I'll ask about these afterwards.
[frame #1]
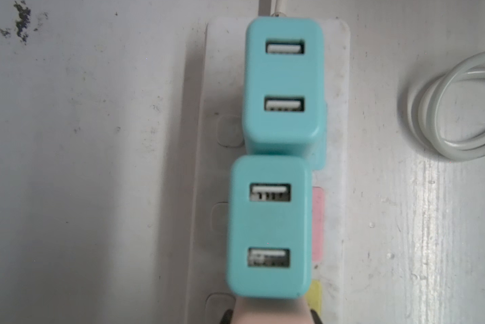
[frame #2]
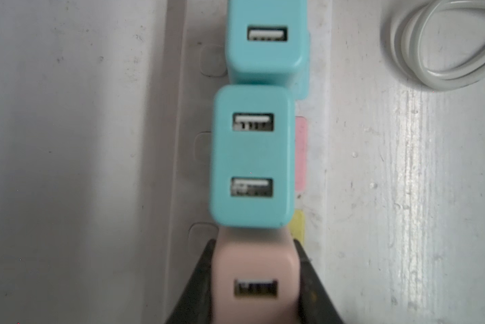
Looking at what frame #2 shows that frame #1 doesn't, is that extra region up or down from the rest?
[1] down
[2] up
[1]
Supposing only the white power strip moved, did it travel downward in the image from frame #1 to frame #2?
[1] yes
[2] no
[2]
